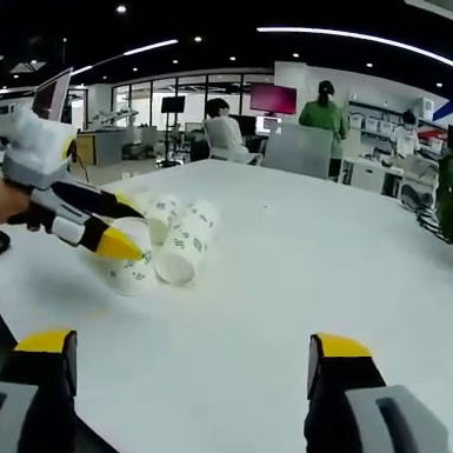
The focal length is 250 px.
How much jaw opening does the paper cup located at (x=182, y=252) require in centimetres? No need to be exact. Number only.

6

